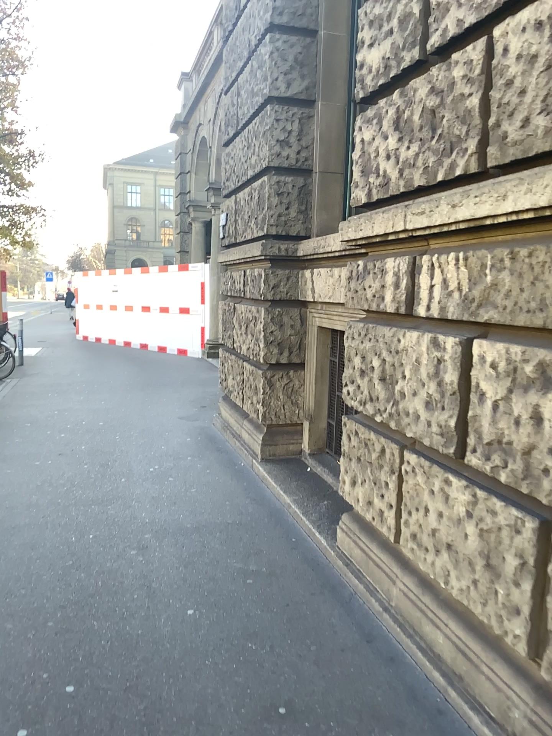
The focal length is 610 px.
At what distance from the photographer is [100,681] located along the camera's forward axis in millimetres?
2309

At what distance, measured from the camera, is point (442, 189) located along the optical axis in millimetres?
2270

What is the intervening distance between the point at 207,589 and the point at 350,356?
53.4 inches

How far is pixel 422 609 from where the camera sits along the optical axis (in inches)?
97.1

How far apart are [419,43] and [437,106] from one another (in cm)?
33

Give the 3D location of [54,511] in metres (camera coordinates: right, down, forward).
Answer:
(-1.45, 1.00, 4.02)

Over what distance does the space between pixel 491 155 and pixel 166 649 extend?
2250mm

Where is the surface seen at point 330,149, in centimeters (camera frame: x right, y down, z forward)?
(43, -164, 475)

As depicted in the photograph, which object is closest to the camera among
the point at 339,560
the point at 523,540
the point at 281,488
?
the point at 523,540

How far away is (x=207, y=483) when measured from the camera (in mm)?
4555

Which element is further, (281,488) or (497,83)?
(281,488)

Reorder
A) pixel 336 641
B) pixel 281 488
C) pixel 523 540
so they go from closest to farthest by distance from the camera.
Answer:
pixel 523 540, pixel 336 641, pixel 281 488

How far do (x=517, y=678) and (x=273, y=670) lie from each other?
919 millimetres

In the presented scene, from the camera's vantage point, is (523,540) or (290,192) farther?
(290,192)

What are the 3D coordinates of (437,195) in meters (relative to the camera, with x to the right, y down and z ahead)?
(0.61, -0.62, 2.31)

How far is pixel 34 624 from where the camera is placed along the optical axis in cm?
271

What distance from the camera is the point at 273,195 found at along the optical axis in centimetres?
481

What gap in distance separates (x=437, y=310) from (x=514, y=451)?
2.20 ft

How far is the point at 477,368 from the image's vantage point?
208 centimetres

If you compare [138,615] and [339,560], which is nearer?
[138,615]

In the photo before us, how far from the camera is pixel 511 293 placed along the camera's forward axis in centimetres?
194

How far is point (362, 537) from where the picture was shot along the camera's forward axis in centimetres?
304

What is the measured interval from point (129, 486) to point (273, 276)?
1964 millimetres
